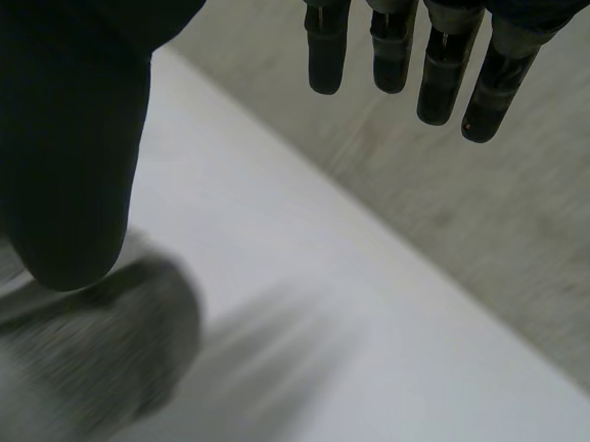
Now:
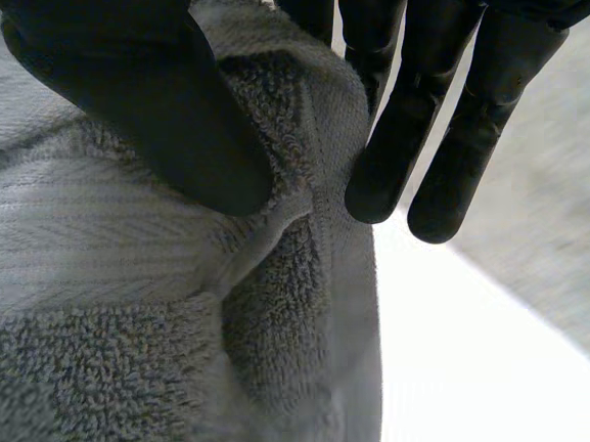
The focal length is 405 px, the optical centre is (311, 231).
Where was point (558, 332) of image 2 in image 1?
[560, 370]
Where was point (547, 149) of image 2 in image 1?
[552, 197]
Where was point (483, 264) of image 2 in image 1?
[489, 301]
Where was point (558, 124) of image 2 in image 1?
[563, 174]
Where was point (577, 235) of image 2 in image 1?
[580, 280]
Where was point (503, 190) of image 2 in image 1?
[509, 233]
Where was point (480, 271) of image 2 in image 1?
[485, 308]
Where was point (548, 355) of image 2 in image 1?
[547, 395]
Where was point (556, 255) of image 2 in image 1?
[559, 297]
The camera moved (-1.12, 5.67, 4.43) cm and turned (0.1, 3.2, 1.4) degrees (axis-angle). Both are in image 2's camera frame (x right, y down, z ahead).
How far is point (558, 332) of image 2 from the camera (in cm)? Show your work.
In image 1: (560, 370)
Lens distortion: small
Corrected for the turn = (560, 370) rotated by (-0.1, -3.2, -1.4) degrees = (533, 361)
Parallax in y = 361 − 332 = 29 px
Pixels from centre = 361 − 231 = 130 px
Depth = (focal length × move down − pixels from centre × move ahead) ÷ parallax = (405 × 5.67 − 130 × 4.43) ÷ 29 = (2296.35 − 575.9) ÷ 29 = 1720.45 ÷ 29 = 59.3 cm
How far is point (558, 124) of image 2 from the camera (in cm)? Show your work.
In image 1: (563, 174)
Lens distortion: small
Corrected for the turn = (563, 174) rotated by (-0.1, -3.2, -1.4) degrees = (531, 171)
Parallax in y = 171 − 124 = 47 px
Pixels from centre = 171 − 231 = -60 px
Depth = (focal length × move down − pixels from centre × move ahead) ÷ parallax = (405 × 5.67 − (-60) × 4.43) ÷ 47 = (2296.35 − (-265.8)) ÷ 47 = 2562.15 ÷ 47 = 54.5 cm
